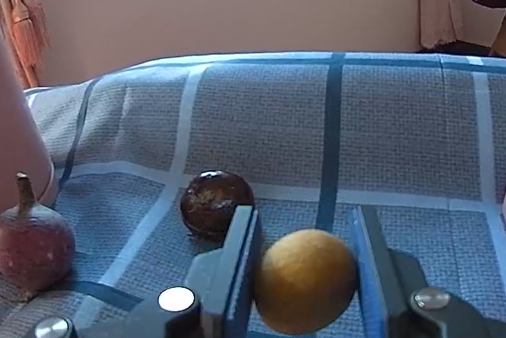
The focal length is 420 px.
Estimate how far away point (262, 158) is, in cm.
27.6
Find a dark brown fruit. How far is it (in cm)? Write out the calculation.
Pixel: (213, 204)
Edge pixels: (188, 230), (238, 174)
Apparent size = √((238 − 188)² + (230 − 174)²) = 75 px
Real size ≈ 4.4 cm
Depth = focal length × real size ÷ apparent size = 420 × 4.4 ÷ 75 = 24.6 cm
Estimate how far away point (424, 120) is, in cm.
27.4
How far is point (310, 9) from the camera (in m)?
1.61
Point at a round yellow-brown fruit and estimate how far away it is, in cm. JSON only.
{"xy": [304, 289], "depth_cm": 9.4}
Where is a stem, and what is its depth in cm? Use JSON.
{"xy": [26, 193], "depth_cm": 19.6}
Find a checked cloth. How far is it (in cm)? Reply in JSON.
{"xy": [386, 126], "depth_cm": 27.7}
